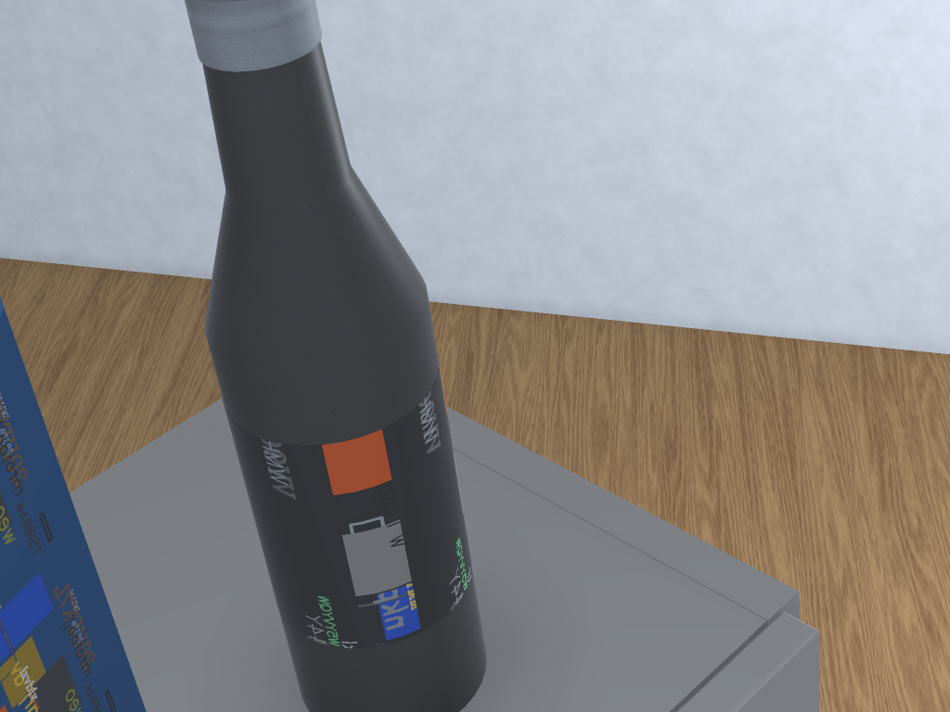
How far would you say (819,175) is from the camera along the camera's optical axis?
120.23 inches

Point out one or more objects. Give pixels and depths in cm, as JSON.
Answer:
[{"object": "bottle", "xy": [331, 384], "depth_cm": 39.5}]

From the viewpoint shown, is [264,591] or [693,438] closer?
[264,591]

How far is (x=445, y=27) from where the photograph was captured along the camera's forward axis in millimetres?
3145

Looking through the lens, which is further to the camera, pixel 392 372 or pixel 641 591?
pixel 641 591

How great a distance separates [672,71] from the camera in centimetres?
303.1

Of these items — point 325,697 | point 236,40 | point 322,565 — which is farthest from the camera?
point 325,697

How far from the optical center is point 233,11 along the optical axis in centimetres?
35.2

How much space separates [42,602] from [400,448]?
100 millimetres

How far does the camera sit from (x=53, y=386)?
11.427ft

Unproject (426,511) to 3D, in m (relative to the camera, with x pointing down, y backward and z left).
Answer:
(0.043, -0.431, 0.013)

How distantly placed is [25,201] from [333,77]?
985 millimetres

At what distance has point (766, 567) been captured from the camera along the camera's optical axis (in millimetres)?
2753

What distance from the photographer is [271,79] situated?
0.36 m

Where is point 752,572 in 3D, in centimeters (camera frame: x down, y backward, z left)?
(7.1, -51.0, -9.1)

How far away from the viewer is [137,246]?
3.80 m

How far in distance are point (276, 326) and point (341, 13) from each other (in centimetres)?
291.4

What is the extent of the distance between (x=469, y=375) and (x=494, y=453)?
2751mm
